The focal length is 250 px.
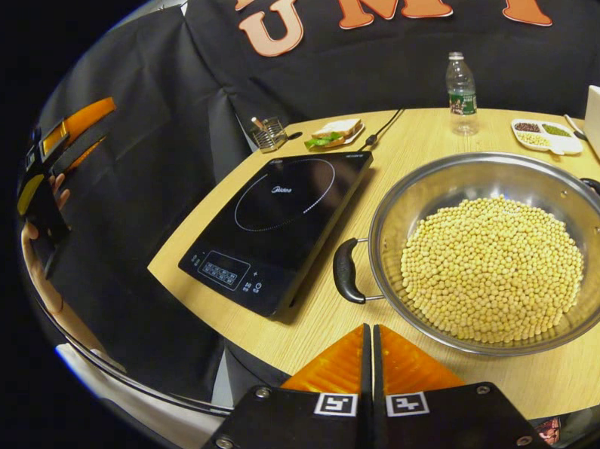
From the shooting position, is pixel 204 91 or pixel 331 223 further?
pixel 204 91

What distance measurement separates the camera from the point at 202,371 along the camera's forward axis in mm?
803

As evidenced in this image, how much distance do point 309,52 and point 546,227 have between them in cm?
85.1

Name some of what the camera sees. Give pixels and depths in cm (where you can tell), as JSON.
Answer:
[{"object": "beans", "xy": [492, 267], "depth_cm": 19.7}, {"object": "pot", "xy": [587, 207]}]

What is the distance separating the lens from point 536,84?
314 mm

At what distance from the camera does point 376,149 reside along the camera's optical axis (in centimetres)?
49.9

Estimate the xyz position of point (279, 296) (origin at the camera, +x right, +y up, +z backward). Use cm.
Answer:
(-2.6, -9.1, -26.4)

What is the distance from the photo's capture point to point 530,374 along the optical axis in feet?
0.334

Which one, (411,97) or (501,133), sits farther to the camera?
(411,97)

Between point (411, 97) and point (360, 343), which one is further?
point (411, 97)

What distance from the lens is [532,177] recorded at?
7.83 inches

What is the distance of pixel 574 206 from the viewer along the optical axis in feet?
0.451

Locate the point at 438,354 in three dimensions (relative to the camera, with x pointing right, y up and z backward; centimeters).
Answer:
(12.3, -14.7, -17.6)

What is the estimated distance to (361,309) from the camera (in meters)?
0.256

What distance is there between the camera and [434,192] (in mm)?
277

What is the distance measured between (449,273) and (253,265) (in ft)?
0.794

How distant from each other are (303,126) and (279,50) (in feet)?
1.186

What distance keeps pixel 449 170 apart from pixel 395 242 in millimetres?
134
